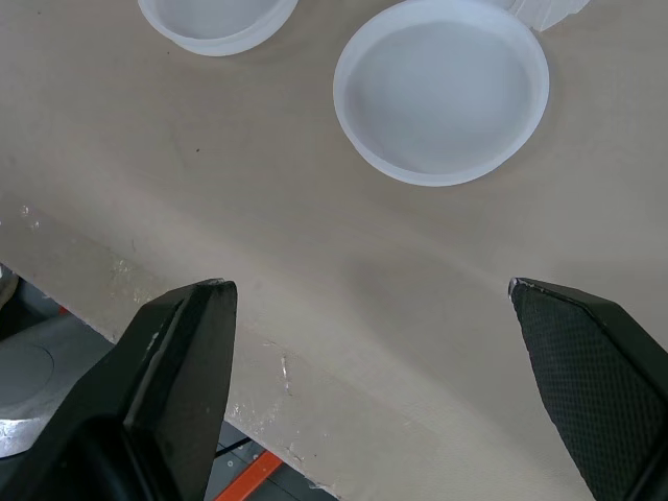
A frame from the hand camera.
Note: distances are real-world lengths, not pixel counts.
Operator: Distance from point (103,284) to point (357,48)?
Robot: 0.124 m
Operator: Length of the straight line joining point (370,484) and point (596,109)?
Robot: 0.136 m
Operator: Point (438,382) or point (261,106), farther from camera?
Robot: Point (261,106)
